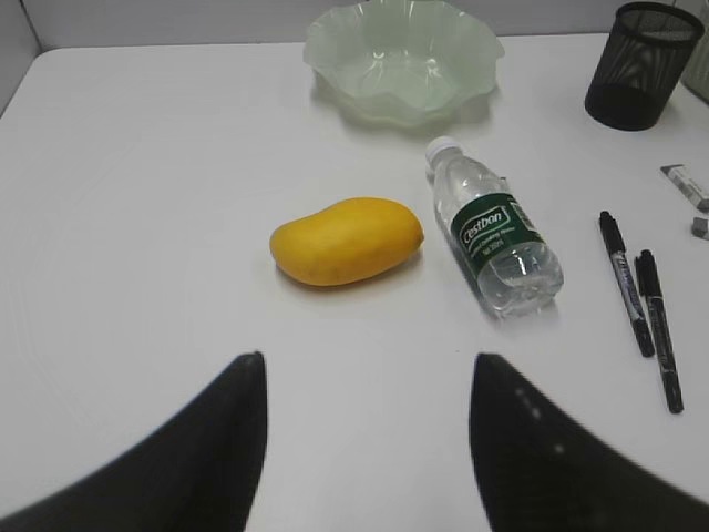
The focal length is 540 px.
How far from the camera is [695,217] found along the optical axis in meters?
0.479

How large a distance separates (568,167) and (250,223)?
310 millimetres

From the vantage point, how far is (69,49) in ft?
2.160

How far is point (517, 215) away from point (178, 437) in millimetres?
364

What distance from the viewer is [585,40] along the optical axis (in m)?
0.695

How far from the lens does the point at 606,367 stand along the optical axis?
390 millimetres

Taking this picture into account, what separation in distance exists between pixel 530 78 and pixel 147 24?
1.480 ft

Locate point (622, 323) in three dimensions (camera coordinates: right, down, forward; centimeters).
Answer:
(20.3, 5.7, 41.6)

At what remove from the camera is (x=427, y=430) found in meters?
0.357

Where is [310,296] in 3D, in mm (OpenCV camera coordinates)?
(-34, 38, 427)

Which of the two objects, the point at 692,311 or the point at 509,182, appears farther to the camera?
the point at 509,182

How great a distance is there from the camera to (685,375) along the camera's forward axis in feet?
1.270

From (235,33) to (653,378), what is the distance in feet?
1.869

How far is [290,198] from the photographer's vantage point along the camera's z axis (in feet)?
1.636

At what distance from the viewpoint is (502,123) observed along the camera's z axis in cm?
58.0

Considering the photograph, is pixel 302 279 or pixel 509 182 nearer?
pixel 302 279

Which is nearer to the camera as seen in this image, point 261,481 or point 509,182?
point 261,481

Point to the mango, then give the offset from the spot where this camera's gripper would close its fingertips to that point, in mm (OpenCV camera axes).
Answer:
(347, 239), offset (-8, -41, 282)
